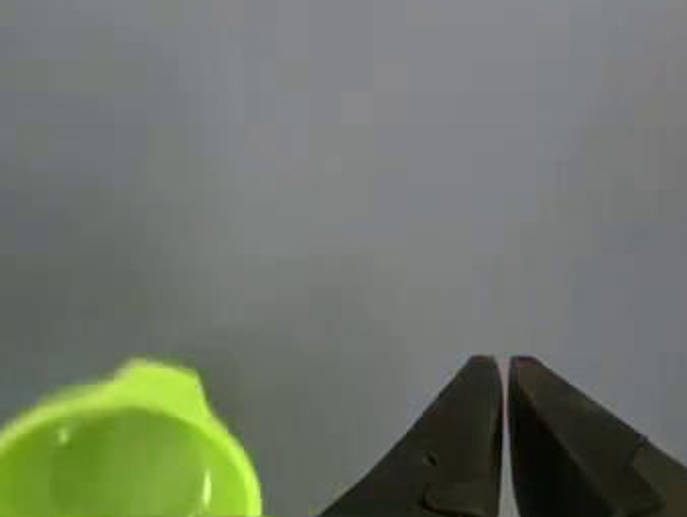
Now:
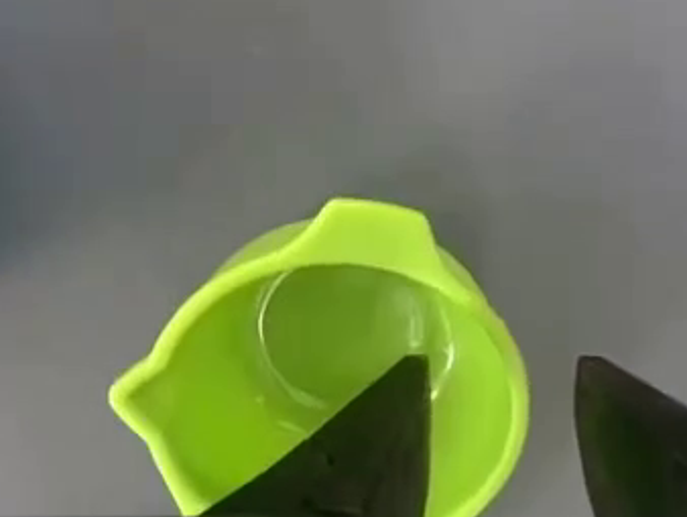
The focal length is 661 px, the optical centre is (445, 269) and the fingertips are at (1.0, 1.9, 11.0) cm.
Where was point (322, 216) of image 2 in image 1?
[122, 373]
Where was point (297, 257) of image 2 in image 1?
[108, 399]
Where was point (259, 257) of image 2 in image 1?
[76, 398]
